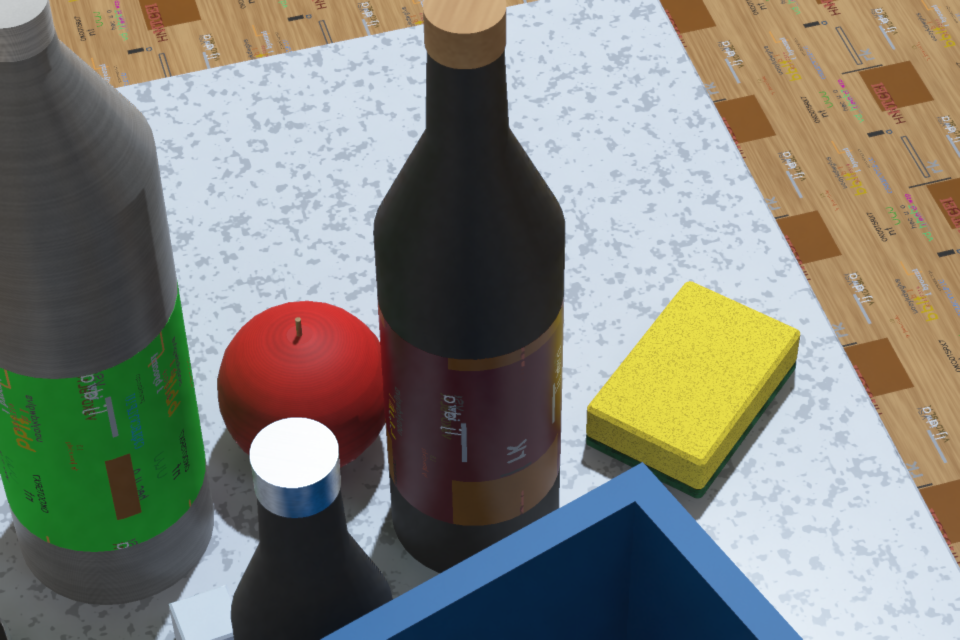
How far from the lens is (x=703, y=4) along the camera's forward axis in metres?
2.20

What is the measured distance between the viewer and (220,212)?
3.927 ft

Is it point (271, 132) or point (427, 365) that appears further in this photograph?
point (271, 132)

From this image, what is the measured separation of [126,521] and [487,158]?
0.24 meters

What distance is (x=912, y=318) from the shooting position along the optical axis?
1943mm

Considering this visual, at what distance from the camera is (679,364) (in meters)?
1.09

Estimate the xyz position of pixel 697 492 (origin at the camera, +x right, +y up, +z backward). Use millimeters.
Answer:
(98, -78, -1070)

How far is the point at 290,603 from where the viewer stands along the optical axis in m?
0.84

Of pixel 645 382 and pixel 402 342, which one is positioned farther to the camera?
pixel 645 382

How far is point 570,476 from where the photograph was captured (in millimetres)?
1083

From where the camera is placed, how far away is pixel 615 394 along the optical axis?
3.542 feet

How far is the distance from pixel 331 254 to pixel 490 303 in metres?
0.28

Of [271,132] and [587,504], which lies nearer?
[587,504]

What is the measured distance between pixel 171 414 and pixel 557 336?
163mm

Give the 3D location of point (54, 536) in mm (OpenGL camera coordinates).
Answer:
(-181, -92, -1006)

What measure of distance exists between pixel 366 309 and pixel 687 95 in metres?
0.22

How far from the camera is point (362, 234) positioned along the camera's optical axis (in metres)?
1.19
